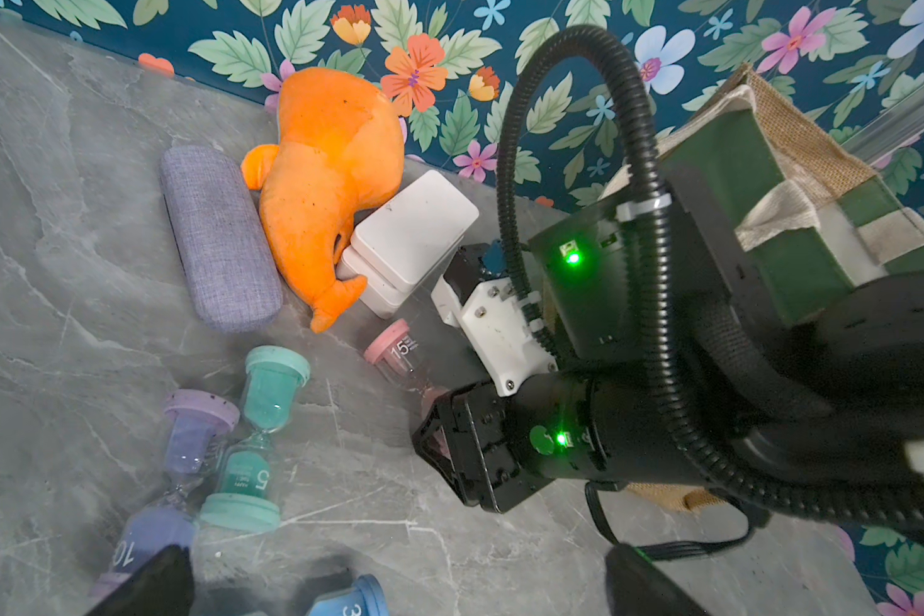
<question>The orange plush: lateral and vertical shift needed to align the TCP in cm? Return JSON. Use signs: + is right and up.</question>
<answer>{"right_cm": -5.9, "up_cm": 3.7}</answer>
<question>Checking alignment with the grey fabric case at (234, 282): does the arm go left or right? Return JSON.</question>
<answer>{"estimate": "left"}</answer>
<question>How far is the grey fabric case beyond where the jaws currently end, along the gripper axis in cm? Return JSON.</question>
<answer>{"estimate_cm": 21.0}</answer>
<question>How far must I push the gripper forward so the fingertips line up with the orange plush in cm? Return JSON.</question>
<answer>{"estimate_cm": 29.2}</answer>
